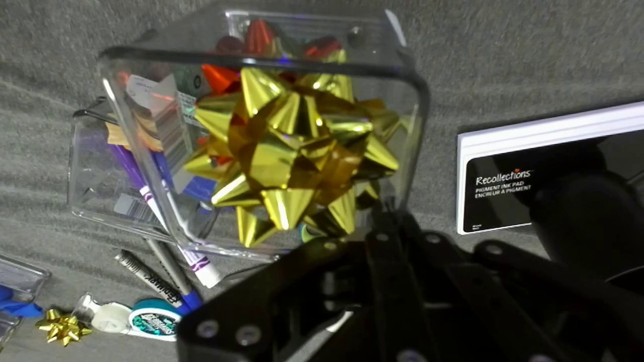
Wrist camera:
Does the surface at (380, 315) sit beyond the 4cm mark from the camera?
Yes
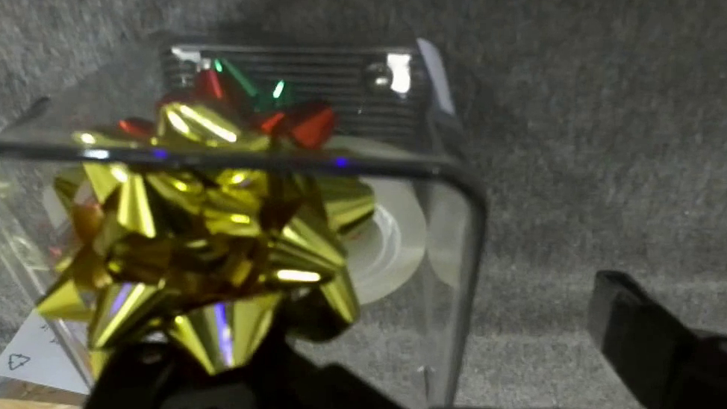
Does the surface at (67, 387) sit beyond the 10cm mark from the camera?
Yes
